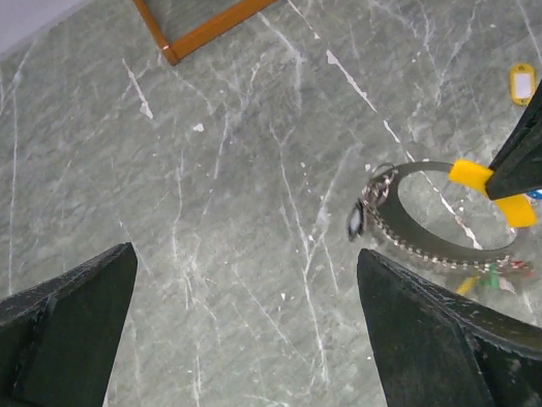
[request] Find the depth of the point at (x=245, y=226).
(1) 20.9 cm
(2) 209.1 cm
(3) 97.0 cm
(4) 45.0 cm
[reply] 4
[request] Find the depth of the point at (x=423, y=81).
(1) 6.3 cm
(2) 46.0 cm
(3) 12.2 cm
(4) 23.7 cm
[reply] 2
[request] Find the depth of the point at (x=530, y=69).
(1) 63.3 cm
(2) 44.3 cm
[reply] 2
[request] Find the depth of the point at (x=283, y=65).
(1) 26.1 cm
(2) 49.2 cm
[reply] 2
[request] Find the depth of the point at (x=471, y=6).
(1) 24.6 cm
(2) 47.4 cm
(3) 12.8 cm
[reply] 2
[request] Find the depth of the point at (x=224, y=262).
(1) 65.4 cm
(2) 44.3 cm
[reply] 2
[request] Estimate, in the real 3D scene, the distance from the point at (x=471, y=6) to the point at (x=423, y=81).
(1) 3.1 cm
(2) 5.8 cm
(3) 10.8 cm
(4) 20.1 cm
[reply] 3
